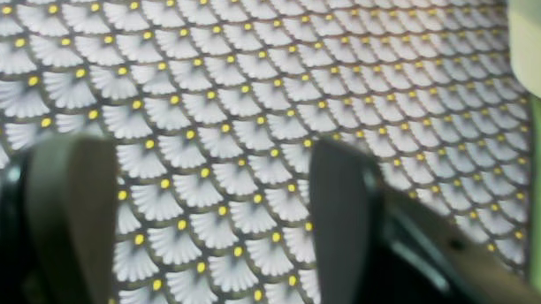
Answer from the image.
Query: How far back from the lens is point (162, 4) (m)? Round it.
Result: About 0.35 m from the camera.
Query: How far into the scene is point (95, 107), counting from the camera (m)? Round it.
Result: Its depth is about 0.28 m.
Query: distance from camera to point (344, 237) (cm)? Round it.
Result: I'd estimate 10 cm.
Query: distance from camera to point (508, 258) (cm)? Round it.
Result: I'd estimate 40 cm.
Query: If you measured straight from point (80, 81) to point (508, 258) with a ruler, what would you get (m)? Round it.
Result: Somewhere around 0.34 m.
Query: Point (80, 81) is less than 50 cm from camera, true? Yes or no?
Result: yes
